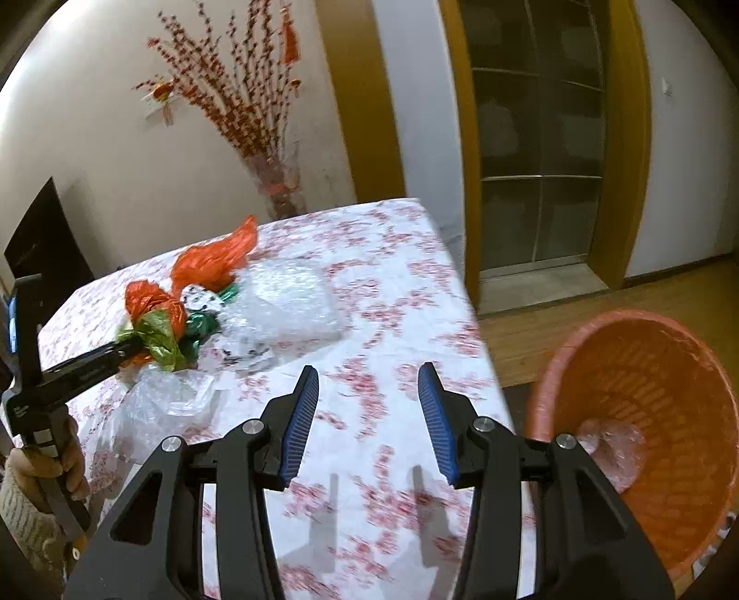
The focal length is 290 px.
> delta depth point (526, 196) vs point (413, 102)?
Point (526, 196) is 18.7 in farther back.
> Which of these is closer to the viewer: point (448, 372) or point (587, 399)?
Point (448, 372) sits closer.
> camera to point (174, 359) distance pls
8.3 in or so.
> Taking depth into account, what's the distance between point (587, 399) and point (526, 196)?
Straight line: 47.5 in.
